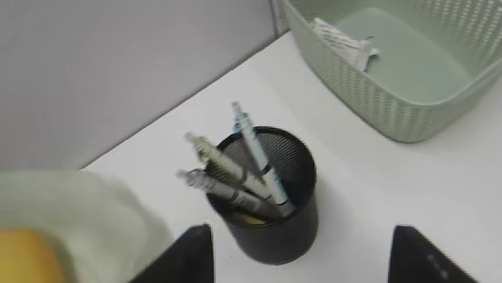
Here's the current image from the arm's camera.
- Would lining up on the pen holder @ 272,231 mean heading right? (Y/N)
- N
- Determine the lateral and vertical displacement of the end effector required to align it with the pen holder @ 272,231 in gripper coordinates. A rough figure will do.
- 2 centimeters to the left / 10 centimeters down
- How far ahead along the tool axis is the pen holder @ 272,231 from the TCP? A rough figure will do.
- 17 centimeters
